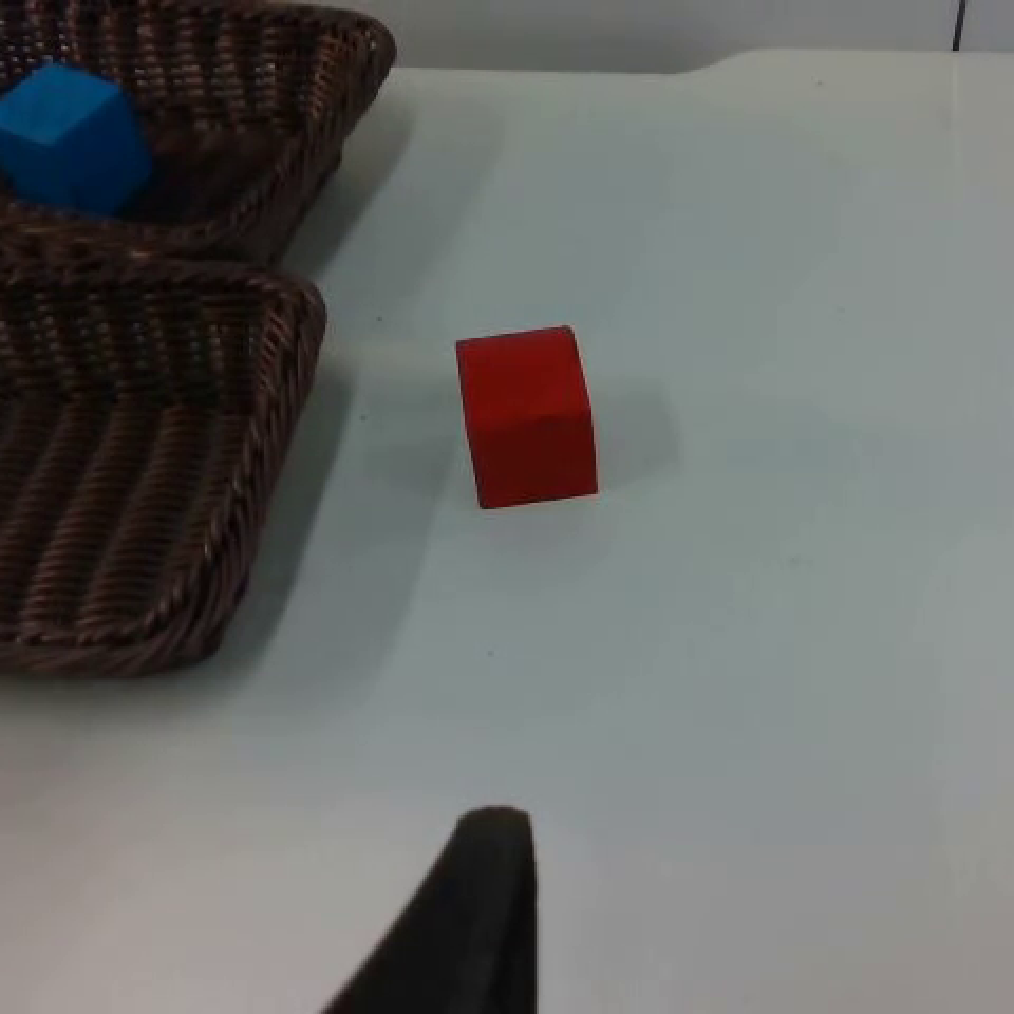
If someone looked at this image through the back of the sheet, on which side of the plain bright blue cube located at x=64, y=136 would they see the solid red cube located at x=522, y=385, left or right?
1) right
2) left
2) left
If the camera photo were rotated 180 degrees, which side of the plain bright blue cube located at x=64, y=136 would the solid red cube located at x=522, y=385 appear on: left or right?
1) right
2) left
2) left
Scanning the photo bottom row first and moving up, which gets encountered earlier, the plain bright blue cube located at x=64, y=136 or the solid red cube located at x=522, y=385?
1) the solid red cube
2) the plain bright blue cube
1) the solid red cube
